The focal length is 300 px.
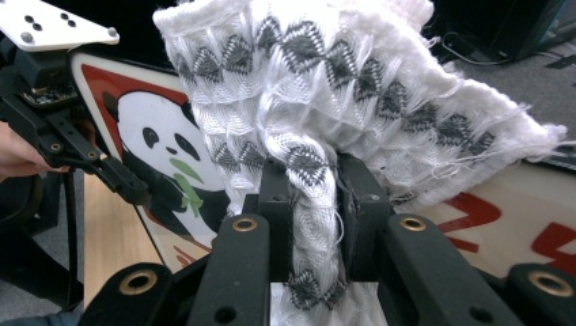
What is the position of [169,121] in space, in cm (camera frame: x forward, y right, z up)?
(15.8, -6.3, 2.2)

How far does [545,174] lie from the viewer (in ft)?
0.253

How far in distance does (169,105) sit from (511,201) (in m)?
0.147

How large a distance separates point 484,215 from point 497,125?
0.031 metres

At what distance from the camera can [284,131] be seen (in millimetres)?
85

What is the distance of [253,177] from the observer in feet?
0.321

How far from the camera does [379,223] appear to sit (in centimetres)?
7.3

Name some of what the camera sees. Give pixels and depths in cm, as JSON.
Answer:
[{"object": "knitted cloth", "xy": [353, 88], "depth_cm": 7.8}]

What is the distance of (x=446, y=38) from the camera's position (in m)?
1.443

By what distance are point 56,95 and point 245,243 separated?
23.9 cm

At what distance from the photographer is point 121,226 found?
1.430ft

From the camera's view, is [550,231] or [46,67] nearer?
[550,231]

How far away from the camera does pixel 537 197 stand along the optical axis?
0.265 ft

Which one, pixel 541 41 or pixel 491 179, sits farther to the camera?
pixel 541 41

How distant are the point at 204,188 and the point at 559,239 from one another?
0.160m

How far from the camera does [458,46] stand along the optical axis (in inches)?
55.65

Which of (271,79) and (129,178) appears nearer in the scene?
(271,79)

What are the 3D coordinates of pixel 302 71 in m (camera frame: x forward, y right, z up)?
(0.077, 0.004, 0.024)
